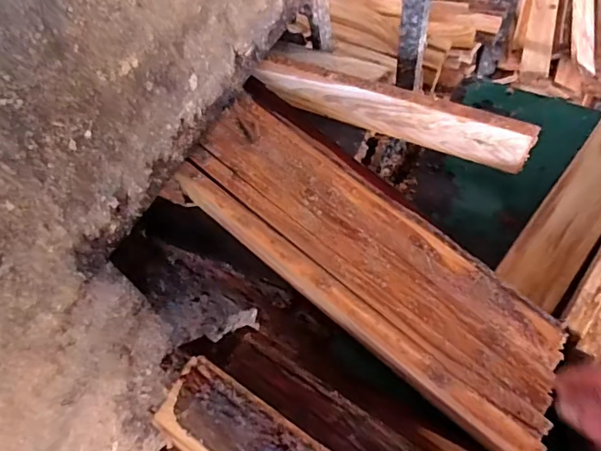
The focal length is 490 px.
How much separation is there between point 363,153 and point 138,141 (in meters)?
0.305

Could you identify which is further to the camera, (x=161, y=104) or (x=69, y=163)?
(x=161, y=104)

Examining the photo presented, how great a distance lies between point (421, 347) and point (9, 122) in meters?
0.374

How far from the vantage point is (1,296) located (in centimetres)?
40.2

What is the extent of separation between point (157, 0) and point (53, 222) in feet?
0.696

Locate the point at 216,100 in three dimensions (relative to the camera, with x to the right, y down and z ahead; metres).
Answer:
(-0.096, -0.145, 0.570)

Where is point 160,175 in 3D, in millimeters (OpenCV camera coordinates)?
(-148, -53, 525)

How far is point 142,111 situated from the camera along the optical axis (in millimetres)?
465

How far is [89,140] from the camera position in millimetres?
421

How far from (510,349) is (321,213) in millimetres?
228

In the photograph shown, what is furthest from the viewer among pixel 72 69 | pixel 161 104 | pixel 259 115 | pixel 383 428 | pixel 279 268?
pixel 259 115

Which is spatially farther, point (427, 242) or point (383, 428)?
point (427, 242)

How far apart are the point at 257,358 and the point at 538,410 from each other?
249mm

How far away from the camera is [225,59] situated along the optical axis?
0.554m

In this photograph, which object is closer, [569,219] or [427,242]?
[427,242]

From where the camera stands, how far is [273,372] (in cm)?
45.1

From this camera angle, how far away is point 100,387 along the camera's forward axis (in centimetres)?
57.2

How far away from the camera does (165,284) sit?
0.613 metres

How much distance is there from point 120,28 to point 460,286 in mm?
381

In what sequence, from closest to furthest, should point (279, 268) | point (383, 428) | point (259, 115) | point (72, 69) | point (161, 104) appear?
point (72, 69)
point (383, 428)
point (161, 104)
point (279, 268)
point (259, 115)

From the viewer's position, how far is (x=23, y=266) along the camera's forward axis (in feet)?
1.354

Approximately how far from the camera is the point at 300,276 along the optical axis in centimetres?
50.6

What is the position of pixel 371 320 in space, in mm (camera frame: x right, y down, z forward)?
(68, 90, 460)
